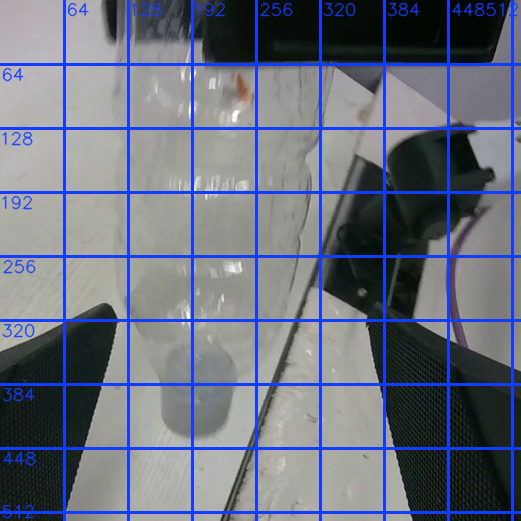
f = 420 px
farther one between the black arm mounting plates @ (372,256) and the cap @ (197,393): black arm mounting plates
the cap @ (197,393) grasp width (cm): 6
